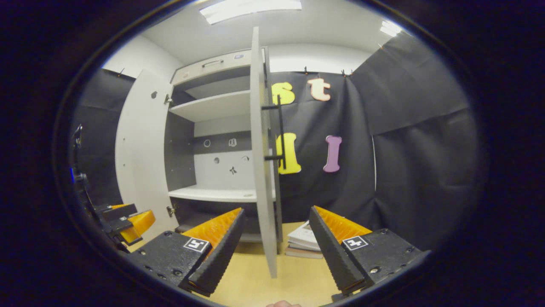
Which of the point at (291, 173) and the point at (327, 234) is at the greater distance from the camera?
The point at (291, 173)
From where this photo was taken, how far away is the point at (256, 137)?
8 in
depth from camera for the point at (354, 112)
35 in
How far away from the viewer does the point at (169, 149) sit?
20 in
